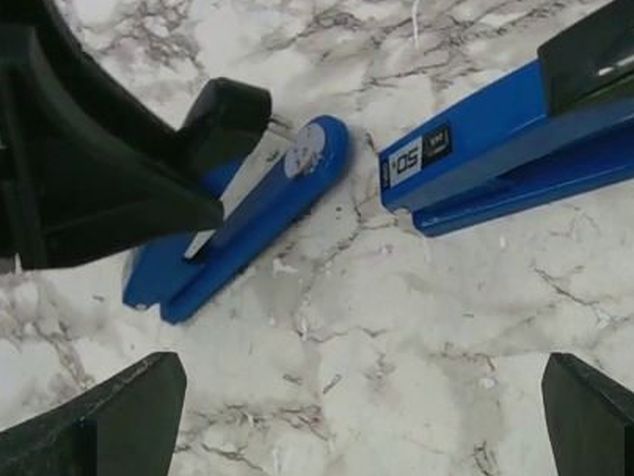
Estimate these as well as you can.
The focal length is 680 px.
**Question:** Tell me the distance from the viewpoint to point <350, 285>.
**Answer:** 0.310 meters.

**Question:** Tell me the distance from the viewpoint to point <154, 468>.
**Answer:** 0.131 meters.

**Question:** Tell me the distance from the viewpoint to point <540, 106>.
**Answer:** 0.205 meters.

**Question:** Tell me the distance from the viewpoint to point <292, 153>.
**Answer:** 0.336 meters.

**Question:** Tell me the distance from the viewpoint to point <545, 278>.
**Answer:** 0.243 meters.

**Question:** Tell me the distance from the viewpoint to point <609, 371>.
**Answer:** 0.219 meters.

